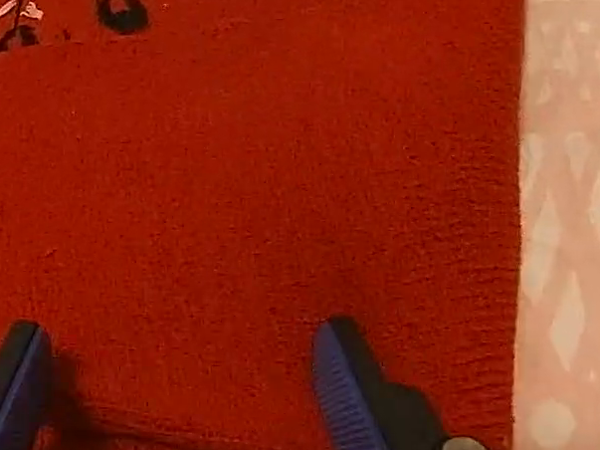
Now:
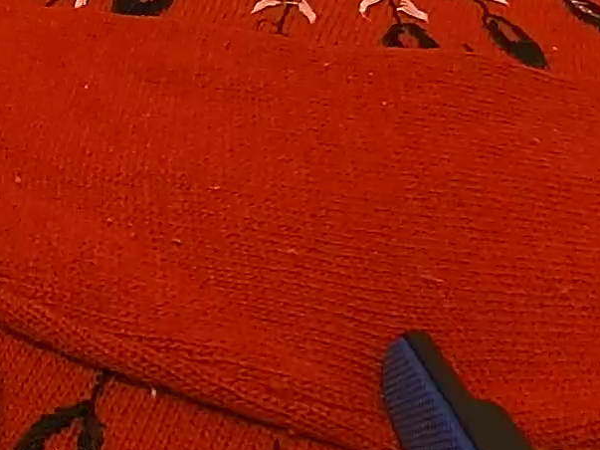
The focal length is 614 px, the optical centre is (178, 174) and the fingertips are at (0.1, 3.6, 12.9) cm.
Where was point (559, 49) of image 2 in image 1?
[171, 4]
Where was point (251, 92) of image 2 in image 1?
out of view
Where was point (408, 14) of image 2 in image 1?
[26, 16]
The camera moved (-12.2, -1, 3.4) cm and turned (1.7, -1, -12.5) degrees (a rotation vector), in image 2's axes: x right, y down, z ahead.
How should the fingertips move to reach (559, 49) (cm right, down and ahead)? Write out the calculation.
Match in image 1: (171, 4)
Lens distortion: too large to triangulate
Estimated depth: about 18.3 cm
Right of the camera: about 13.5 cm
Down from the camera: about -4.4 cm
From the fingertips = (right, down, depth) - fingertips = (13.5, -4.4, 18.3) - (0.1, 3.6, 12.9) = (13.4, -8.0, 5.4) cm
Between the fingers? no
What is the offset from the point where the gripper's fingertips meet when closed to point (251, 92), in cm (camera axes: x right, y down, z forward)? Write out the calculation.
Match in image 1: out of view, so can't triangulate
Estimated depth: about 17.2 cm
Right of the camera = (x - centre x) * depth / focal length = (251 - 178) * 17.2 / 614 = 2.0 cm
Down from the camera = (y - centre y) * depth / focal length = (92 - 174) * 17.2 / 614 = -2.3 cm
From the fingertips = (right, down, depth) - fingertips = (2.0, -2.3, 17.2) - (0.1, 3.6, 12.9) = (1.9, -5.9, 4.3) cm
Between the fingers? no
